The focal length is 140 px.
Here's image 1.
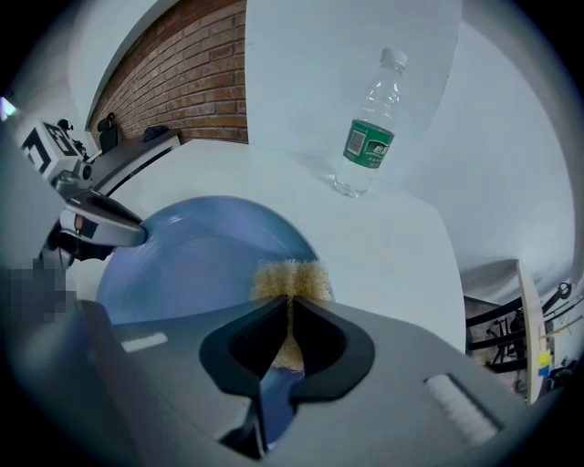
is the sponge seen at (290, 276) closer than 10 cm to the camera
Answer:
no
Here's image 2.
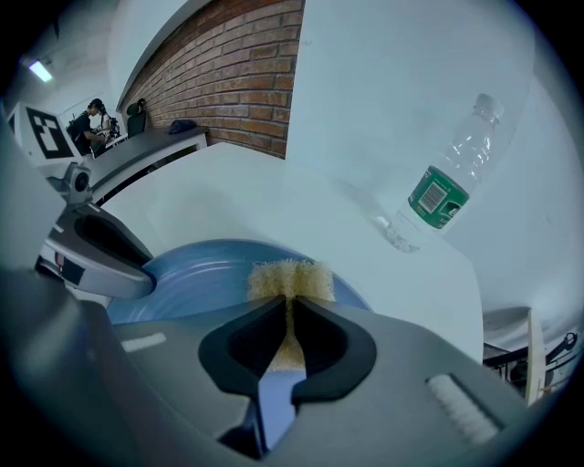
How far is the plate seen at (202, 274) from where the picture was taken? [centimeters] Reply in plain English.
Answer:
In camera coordinates, the plate seen at (202, 274) has a depth of 11.2 cm.
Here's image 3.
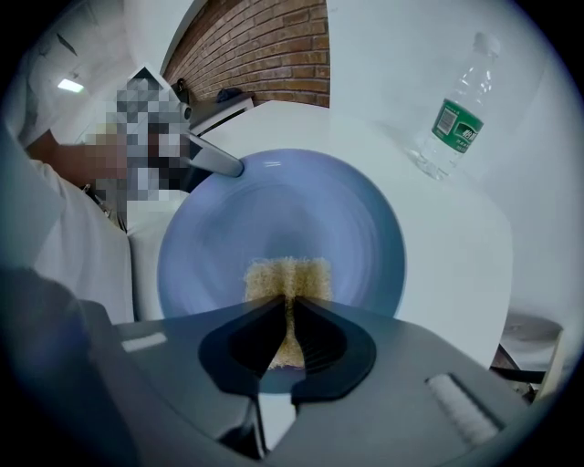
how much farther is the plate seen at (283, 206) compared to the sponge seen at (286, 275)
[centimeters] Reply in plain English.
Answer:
Along the depth axis, the plate seen at (283, 206) lies beyond the sponge seen at (286, 275) by 4.8 cm.
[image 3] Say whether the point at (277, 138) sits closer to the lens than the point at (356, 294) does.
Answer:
no
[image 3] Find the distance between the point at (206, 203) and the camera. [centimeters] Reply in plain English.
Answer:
The picture puts the point at (206, 203) at a depth of 16.6 cm.
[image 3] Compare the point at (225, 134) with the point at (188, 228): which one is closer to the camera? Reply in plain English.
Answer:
Out of the point at (225, 134) and the point at (188, 228), closest to the camera is the point at (188, 228).
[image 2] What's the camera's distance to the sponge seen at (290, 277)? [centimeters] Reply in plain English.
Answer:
The z-distance from the camera to the sponge seen at (290, 277) is 11.8 cm.
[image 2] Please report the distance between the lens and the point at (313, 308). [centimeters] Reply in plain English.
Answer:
The estimated depth of the point at (313, 308) from the camera is 8.0 cm.
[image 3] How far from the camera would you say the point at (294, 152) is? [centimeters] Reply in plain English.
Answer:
The picture puts the point at (294, 152) at a depth of 17.1 cm.
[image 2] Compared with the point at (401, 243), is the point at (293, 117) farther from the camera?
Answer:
yes
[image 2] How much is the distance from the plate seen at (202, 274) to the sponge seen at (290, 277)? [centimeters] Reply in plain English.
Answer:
As the crow flies, the plate seen at (202, 274) to the sponge seen at (290, 277) is 8.3 cm.
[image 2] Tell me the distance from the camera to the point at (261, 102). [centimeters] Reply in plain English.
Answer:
Looking through the camera, the point at (261, 102) is about 40.2 cm away.
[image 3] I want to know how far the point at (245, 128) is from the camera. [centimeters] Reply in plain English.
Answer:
Relative to the camera, the point at (245, 128) sits at a depth of 30.4 cm.
